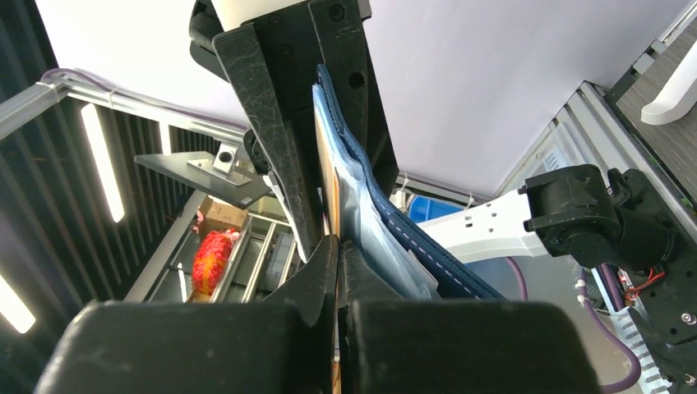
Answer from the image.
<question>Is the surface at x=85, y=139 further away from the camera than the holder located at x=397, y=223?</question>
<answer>yes</answer>
